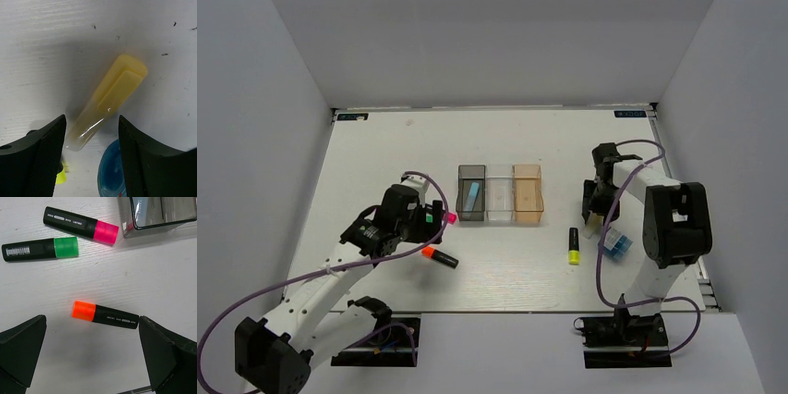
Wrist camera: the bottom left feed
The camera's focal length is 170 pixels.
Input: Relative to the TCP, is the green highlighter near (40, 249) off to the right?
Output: nope
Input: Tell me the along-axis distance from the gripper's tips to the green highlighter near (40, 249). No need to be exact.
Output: The green highlighter near (40, 249): 5 inches.
